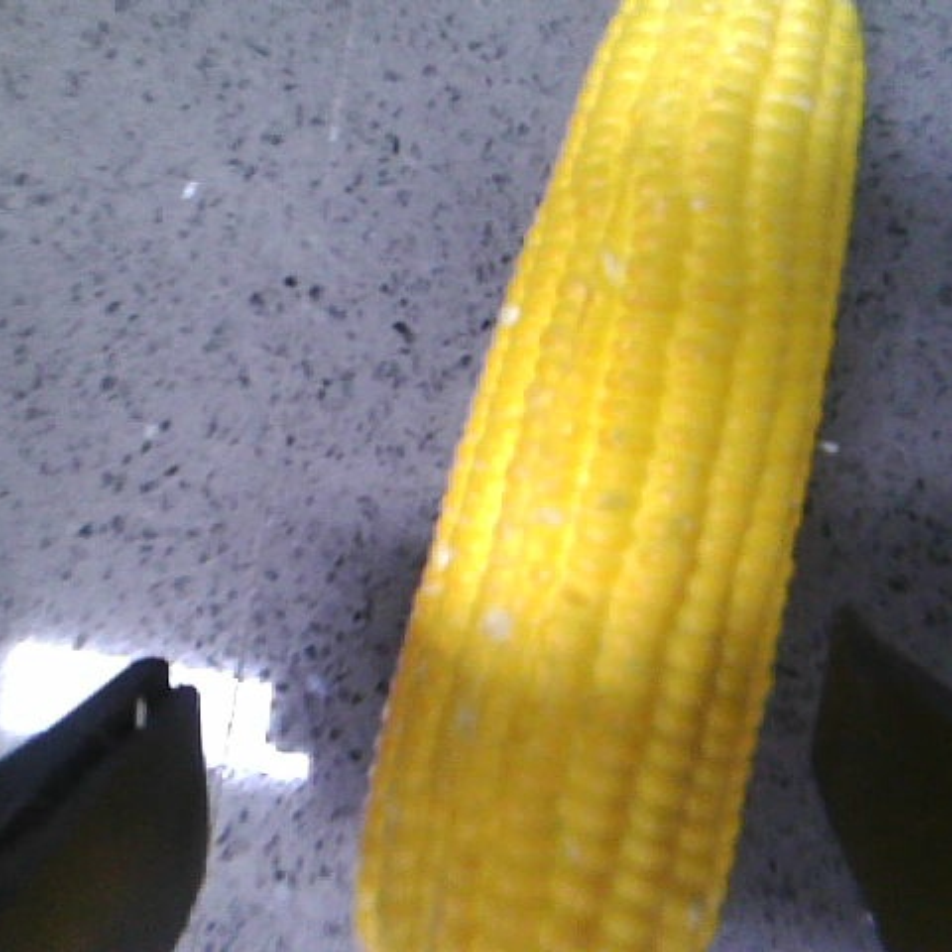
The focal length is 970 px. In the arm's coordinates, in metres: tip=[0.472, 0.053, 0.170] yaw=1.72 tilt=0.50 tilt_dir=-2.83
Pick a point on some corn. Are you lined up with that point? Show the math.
Corn: at (582, 685)
Where the gripper would land: (515, 712)
Gap right in the picture: about 0.009 m
Gap up in the picture: about 0.003 m
Picture right, in the arm's axes = (cos(yaw), sin(yaw)) = (cos(1.72), sin(1.72)) = (-0.149, 0.989)
Picture up, in the arm's axes = (-sin(yaw), cos(yaw)) = (-0.989, -0.149)
Move = gap right * picture right + gap up * picture up = 0.009 * (-0.149, 0.989) + 0.003 * (-0.989, -0.149) = (-0.004, 0.008) m
New position = tip + move = (0.472, 0.053) + (-0.004, 0.008) = (0.468, 0.061) m
Distance to move = sqrt((-0.004)^2 + 0.008^2) = 0.009 m
Lined up (within 0.02 m)? 0.009 < 0.02, so yes
